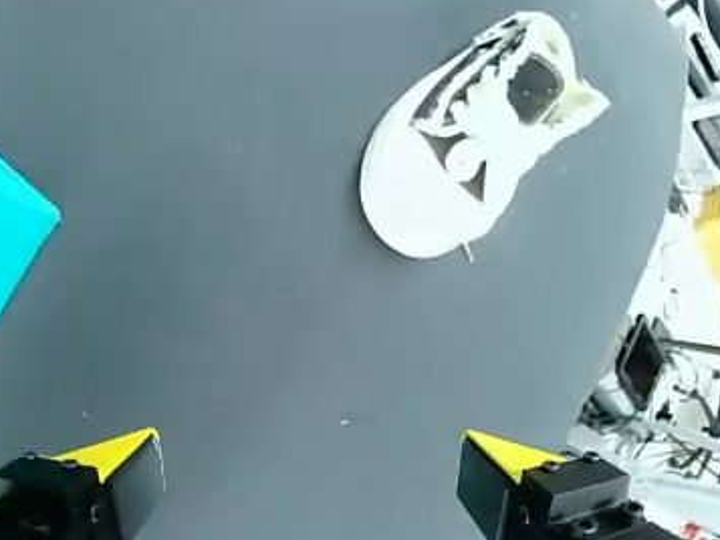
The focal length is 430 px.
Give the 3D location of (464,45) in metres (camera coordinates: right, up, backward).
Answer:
(0.097, 0.198, -0.333)

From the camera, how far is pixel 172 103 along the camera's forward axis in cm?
25.3

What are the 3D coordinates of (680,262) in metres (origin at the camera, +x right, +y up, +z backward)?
(1.625, 0.054, -1.704)

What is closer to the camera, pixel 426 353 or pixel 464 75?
pixel 464 75

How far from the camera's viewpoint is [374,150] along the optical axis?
27.9 centimetres

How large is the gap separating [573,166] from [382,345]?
26.1 centimetres

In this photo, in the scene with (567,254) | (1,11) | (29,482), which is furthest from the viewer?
(567,254)

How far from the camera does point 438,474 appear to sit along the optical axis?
31.7 cm

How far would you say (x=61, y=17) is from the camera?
0.222 metres

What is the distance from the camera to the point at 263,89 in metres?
0.275

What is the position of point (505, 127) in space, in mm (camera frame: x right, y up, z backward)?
(92, 88, -245)

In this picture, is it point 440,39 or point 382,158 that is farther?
point 440,39

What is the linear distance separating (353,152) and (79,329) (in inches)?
8.81

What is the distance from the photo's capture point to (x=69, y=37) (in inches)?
8.86

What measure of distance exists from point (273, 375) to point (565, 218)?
29.3 centimetres

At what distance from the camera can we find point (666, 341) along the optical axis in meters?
1.536

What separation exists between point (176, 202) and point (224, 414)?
14.4 centimetres

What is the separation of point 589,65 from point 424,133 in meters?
0.302

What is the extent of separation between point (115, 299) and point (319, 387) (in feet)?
0.490

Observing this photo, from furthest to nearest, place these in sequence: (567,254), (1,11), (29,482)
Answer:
(567,254) > (1,11) > (29,482)

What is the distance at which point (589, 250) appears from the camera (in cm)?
37.8

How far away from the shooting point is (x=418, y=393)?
31.0cm
